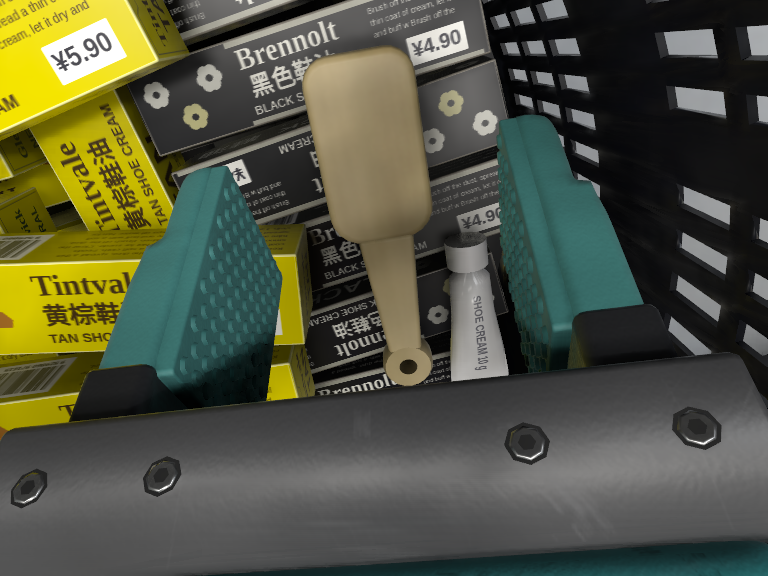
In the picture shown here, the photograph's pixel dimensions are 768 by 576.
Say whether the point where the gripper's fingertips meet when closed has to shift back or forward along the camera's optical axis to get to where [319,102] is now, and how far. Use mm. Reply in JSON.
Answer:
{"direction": "forward", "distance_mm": 65}

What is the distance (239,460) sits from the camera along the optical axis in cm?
6.7

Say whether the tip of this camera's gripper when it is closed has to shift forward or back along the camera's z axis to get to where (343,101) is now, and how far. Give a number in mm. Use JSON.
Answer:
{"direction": "forward", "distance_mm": 65}

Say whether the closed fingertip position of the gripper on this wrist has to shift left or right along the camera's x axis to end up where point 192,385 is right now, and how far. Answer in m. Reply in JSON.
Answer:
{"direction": "left", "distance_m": 0.030}

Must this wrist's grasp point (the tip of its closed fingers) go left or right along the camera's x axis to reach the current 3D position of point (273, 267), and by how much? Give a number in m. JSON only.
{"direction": "left", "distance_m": 0.026}

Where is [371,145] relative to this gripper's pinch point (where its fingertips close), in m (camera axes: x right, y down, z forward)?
(-0.003, -0.033, 0.072)

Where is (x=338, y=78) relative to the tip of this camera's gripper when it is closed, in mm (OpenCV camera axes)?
(-14, -54, 62)

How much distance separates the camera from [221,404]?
0.328ft

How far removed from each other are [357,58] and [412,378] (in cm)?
13.3

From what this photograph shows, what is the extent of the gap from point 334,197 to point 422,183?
33 mm

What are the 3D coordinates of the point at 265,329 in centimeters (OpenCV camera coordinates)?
(-2.7, 1.0, 12.9)

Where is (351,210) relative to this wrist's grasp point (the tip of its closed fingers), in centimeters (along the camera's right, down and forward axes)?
(-1.1, -1.1, 8.3)

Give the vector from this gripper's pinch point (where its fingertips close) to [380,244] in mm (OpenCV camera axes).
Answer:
(0, 1, 89)

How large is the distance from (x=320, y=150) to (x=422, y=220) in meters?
0.047

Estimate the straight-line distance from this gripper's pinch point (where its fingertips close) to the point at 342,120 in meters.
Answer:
0.081

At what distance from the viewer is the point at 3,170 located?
0.230m

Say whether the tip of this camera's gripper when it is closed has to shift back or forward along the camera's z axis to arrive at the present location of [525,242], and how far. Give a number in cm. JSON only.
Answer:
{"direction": "back", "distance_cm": 3.5}

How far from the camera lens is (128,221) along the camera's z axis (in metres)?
0.241

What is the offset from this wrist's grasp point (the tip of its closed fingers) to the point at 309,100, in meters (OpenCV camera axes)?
(-0.024, -0.047, 0.065)

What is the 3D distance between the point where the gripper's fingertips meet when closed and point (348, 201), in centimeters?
8.3
